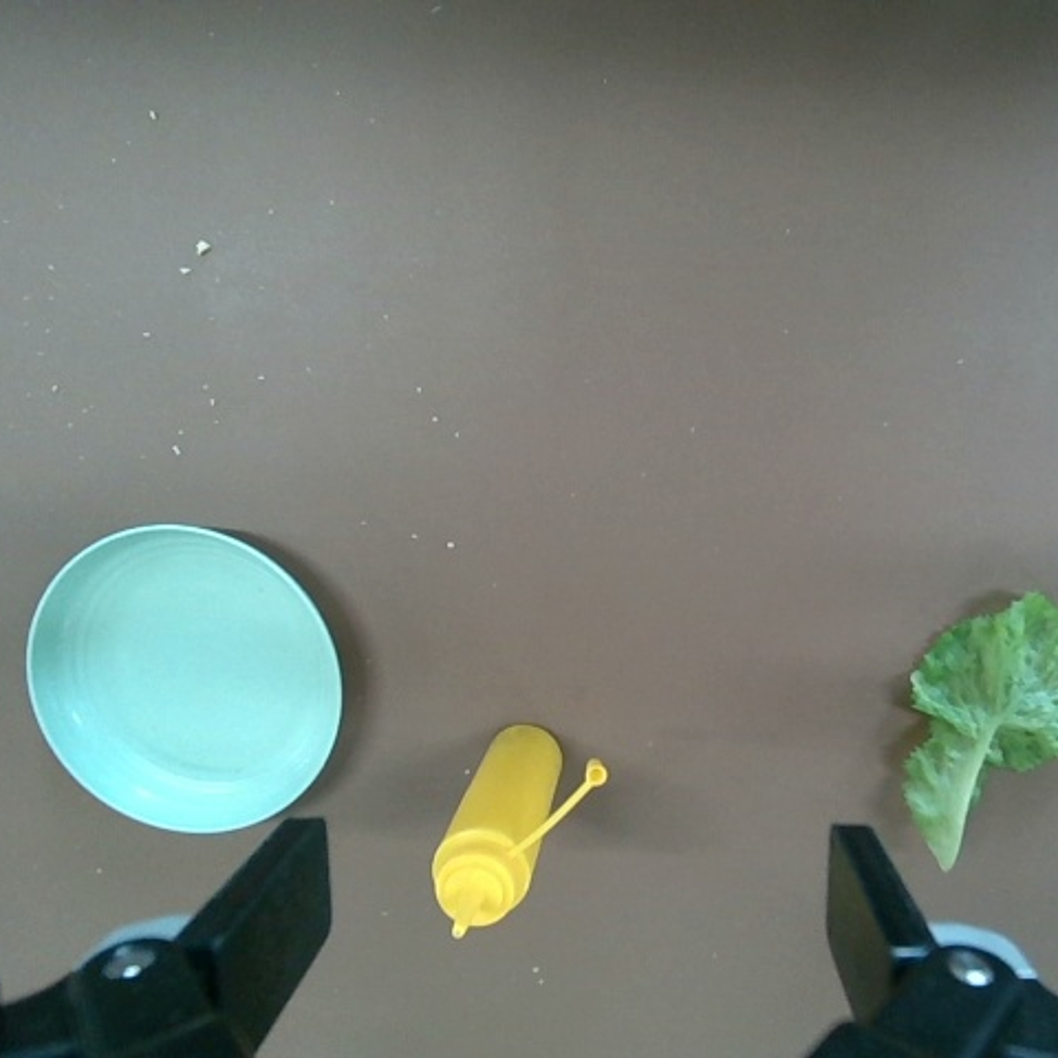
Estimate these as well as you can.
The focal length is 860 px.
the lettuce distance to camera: 50.9 centimeters
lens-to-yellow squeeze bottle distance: 40.4 centimeters
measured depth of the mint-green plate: 54.3 centimeters
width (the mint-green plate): 19.7 centimeters
